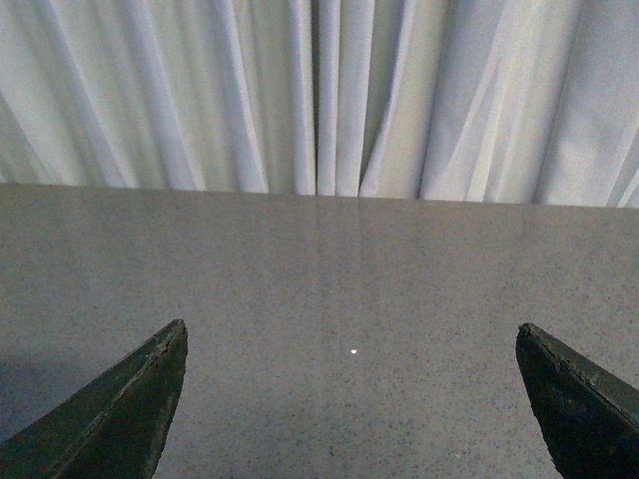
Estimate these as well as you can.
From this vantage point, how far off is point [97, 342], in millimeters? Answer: It's about 415 millimeters away.
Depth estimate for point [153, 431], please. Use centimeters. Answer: 8 centimeters, roughly.
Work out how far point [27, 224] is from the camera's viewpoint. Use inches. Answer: It's 25 inches away.
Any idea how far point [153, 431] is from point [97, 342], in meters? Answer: It comes to 0.39 meters.
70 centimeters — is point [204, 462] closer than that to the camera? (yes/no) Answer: Yes
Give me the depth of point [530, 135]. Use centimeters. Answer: Maybe 61 centimeters.
